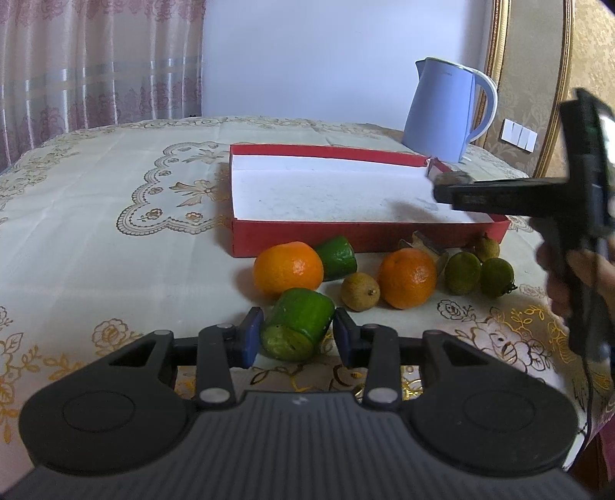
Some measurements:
Sorting the small yellow fruit seen at <359, 289> and the blue kettle by pixel row counted from the top, largest first, which ends up first in the list: the blue kettle or the small yellow fruit seen at <359, 289>? Format: JSON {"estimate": "the small yellow fruit"}
Which of the small yellow fruit seen at <359, 289> or the blue kettle could a straight wire from the camera reach using the shorter length? Format: JSON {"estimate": "the small yellow fruit"}
